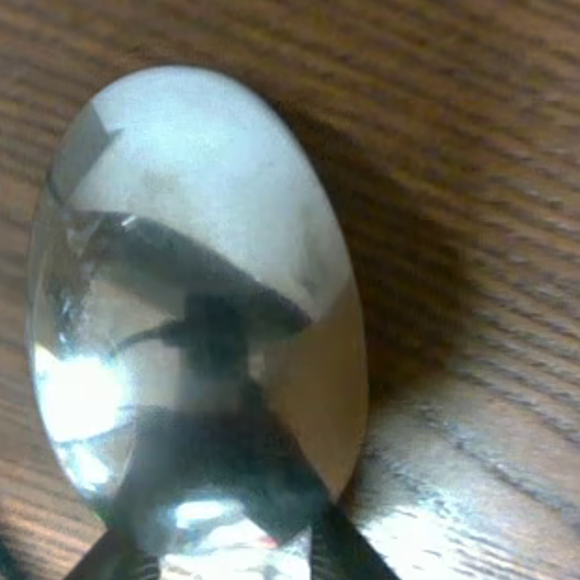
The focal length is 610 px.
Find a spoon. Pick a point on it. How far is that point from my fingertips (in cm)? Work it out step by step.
Where the fingertips would meet: at (226, 537), depth ≈ 9.5 cm
Spoon: at (198, 342), depth ≈ 7.0 cm
Forward = object depth − fingertip depth = 7.0 − 9.5 = -2.5 cm
Right of the fingertips ≈ -0.3 cm
Down from the fingertips ≈ -3.2 cm
Distance = √(forward² + right² + down²) = √((-2.5)² + (-0.3)² + (-3.2)²) = 4.1 cm
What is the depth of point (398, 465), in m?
0.095
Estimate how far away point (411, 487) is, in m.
0.096
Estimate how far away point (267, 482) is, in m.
0.075
